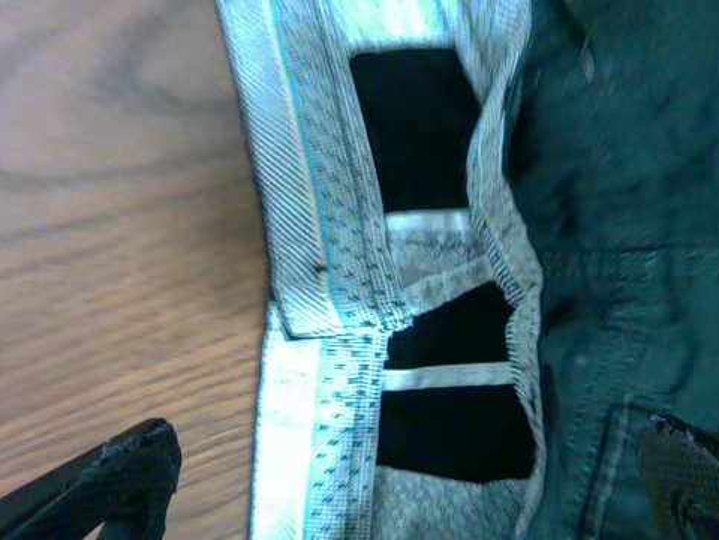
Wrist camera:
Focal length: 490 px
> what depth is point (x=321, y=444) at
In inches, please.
Estimated at 7.3 inches.
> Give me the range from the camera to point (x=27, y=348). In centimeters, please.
Estimated at 20.5 centimeters.
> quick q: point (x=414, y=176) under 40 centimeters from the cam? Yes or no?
Yes
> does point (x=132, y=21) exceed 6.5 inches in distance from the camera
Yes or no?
Yes
